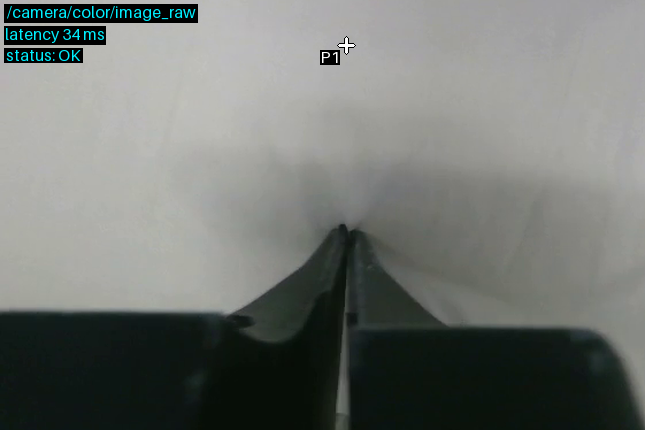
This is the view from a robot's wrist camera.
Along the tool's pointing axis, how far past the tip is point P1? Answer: 4.5 centimeters
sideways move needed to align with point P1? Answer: 0.1 centimeters left
